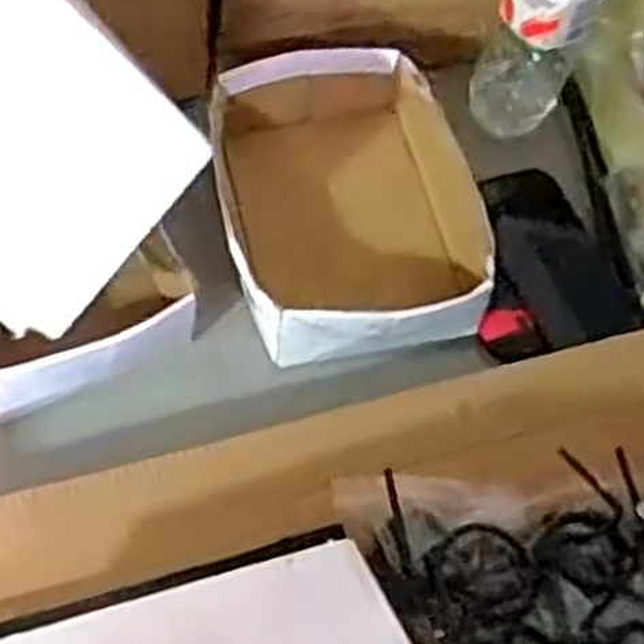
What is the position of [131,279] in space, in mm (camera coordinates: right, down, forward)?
(-140, -31, 773)

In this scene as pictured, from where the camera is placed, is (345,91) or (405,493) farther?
(345,91)

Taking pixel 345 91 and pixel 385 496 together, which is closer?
pixel 385 496

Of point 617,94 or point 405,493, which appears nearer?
point 405,493

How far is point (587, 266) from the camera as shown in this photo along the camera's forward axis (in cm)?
84.1

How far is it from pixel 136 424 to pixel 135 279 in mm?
106

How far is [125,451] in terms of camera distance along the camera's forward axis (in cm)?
77.8

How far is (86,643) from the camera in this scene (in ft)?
1.627

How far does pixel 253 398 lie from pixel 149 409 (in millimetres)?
78

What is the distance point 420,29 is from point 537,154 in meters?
0.145

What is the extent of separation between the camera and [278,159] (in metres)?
0.851

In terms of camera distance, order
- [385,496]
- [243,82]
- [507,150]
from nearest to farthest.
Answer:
[385,496] < [243,82] < [507,150]

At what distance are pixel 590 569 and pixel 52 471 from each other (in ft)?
1.225

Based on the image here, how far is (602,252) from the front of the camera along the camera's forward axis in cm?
84.7

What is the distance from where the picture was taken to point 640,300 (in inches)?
32.70

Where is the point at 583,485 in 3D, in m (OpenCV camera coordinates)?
(0.155, 0.098, 0.660)

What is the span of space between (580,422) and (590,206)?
0.827 ft

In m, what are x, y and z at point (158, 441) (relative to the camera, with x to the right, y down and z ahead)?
(-0.121, 0.089, 0.782)

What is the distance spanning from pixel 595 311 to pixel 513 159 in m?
0.164

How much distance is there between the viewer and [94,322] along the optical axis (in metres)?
0.772

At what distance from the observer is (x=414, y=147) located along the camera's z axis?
84.9 centimetres

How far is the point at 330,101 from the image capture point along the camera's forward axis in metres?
0.862

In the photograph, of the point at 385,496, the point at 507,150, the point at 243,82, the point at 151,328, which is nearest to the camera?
the point at 385,496
